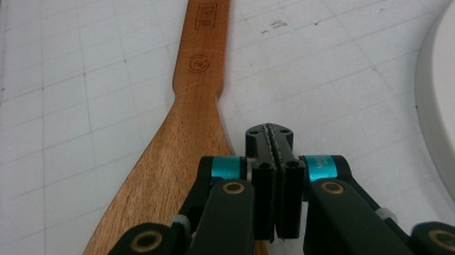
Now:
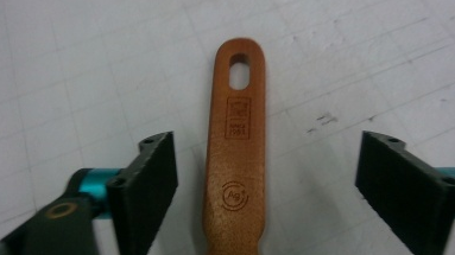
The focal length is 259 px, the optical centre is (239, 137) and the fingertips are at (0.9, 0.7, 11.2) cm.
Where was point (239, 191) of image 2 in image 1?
[203, 60]
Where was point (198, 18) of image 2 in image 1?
out of view
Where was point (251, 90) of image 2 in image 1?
out of view
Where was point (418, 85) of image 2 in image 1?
out of view
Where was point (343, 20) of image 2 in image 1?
out of view
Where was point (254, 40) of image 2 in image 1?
out of view
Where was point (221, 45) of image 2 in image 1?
out of view
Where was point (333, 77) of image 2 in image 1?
out of view
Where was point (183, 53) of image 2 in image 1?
out of view
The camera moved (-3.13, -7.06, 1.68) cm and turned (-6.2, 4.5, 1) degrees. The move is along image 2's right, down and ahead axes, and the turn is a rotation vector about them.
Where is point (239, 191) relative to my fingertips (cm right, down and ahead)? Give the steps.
Match in image 1: (203, 60)
Lens distortion: small
With the camera's turn undone = (203, 60) rotated by (6.2, -4.5, -1) degrees = (178, 28)
Parallax in y = 28 - 191 = -163 px
Pixels from centre = 28 - 137 = -109 px
Depth = (focal length * move down - pixels from centre * move ahead) / parallax = (259 * (-7.06) - (-109) * 1.68) / (-163) = (-1828.54 - (-183.12)) / (-163) = -1645.42 / (-163) = 10.1 cm
Right of the camera = (x - centre x) * depth / focal length = (239 - 239) * 10.1 / 259 = 0.0 cm
Down from the camera = (y - centre y) * depth / focal length = (191 - 137) * 10.1 / 259 = 2.1 cm
From the fingertips = (right, down, depth) - fingertips = (0.0, 2.1, 10.1) - (0.9, 0.7, 11.2) = (-0.9, 1.4, -1.1) cm
Between the fingers? maybe
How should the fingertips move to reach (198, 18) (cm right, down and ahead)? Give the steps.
Match in image 1: out of view, so can't triangulate
Estimated depth ~ 14.2 cm
Right of the camera = (x - centre x) * depth / focal length = (198 - 239) * 14.2 / 259 = -2.2 cm
Down from the camera = (y - centre y) * depth / focal length = (18 - 137) * 14.2 / 259 = -6.5 cm
From the fingertips = (right, down, depth) - fingertips = (-2.2, -6.5, 14.2) - (0.9, 0.7, 11.2) = (-3.1, -7.2, 3.0) cm
Between the fingers? no
